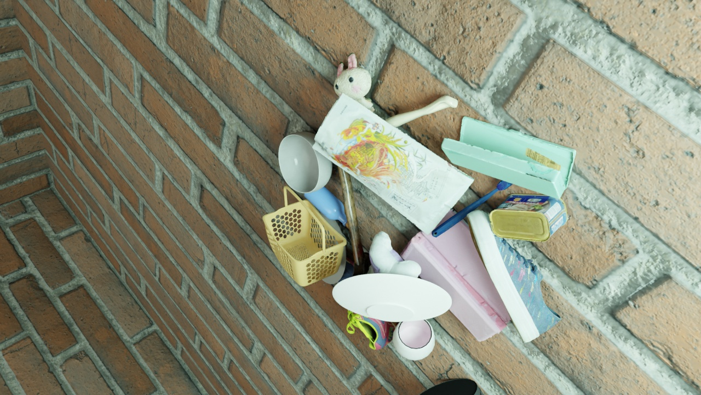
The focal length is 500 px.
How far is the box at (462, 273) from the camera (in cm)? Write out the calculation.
Edge pixels: (419, 232), (503, 329)
Physical span ≈ 23.8 cm
Apparent span = √((503 − 419)² + (329 − 232)²) = 128 px
Distance from the camera = focal length × physical span ÷ apparent span = 500 × 23.8 ÷ 128 = 93.0 cm
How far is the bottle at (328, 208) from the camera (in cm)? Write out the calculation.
Edge pixels: (311, 191), (345, 224)
Physical span ≈ 10.5 cm
Apparent span = √((345 − 311)² + (224 − 191)²) = 47 px
Distance from the camera = focal length × physical span ÷ apparent span = 500 × 10.5 ÷ 47 = 111.7 cm
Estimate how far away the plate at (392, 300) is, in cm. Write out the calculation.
Edge pixels: (332, 293), (451, 302)
Physical span ≈ 22.9 cm
Apparent span = √((451 − 332)² + (302 − 293)²) = 119 px
Distance from the camera = focal length × physical span ÷ apparent span = 500 × 22.9 ÷ 119 = 96.2 cm
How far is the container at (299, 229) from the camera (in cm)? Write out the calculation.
Edge pixels: (274, 211), (335, 274)
Physical span ≈ 19.3 cm
Apparent span = √((335 − 274)² + (274 − 211)²) = 88 px
Distance from the camera = focal length × physical span ÷ apparent span = 500 × 19.3 ÷ 88 = 109.7 cm
